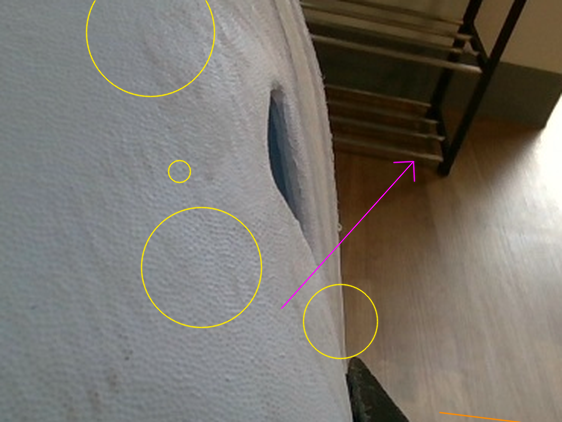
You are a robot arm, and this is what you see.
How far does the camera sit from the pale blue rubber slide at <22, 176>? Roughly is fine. 62 mm
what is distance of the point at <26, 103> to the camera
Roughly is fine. 66 mm
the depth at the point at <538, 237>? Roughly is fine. 935 mm
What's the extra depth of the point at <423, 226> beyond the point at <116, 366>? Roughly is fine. 836 mm
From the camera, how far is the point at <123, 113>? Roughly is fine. 67 mm
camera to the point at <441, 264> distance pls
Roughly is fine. 835 mm
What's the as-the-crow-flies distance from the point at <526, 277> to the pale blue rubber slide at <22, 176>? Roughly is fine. 881 mm
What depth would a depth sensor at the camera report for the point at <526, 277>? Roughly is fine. 853 mm
